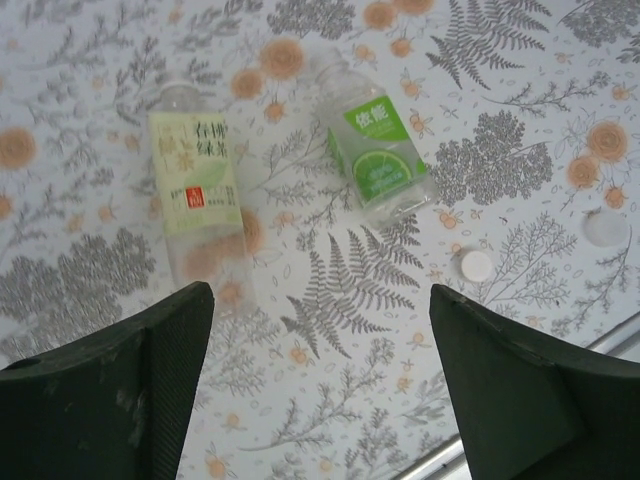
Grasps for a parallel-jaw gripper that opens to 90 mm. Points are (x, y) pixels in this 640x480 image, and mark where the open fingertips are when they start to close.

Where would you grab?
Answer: [[331, 176], [409, 130]]

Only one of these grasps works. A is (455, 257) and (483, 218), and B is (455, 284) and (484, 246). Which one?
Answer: B

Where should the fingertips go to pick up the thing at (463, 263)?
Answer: [[469, 241], [475, 292]]

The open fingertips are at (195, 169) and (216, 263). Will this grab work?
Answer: No

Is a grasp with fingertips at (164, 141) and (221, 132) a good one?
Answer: No

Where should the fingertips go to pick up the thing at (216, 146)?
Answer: [[151, 185], [248, 176]]

